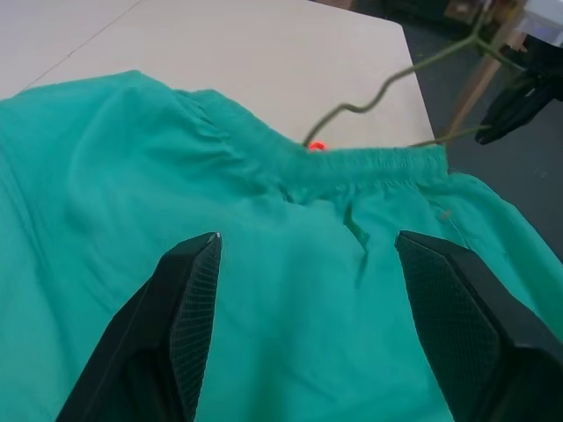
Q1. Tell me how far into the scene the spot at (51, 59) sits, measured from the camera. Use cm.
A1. 31.3 centimetres

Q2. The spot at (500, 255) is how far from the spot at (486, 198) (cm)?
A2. 4.3 centimetres

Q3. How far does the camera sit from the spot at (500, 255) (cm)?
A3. 21.3 centimetres

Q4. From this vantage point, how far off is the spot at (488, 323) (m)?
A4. 0.061 metres

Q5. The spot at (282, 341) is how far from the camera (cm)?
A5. 14.4 centimetres

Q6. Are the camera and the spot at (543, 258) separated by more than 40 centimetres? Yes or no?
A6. no

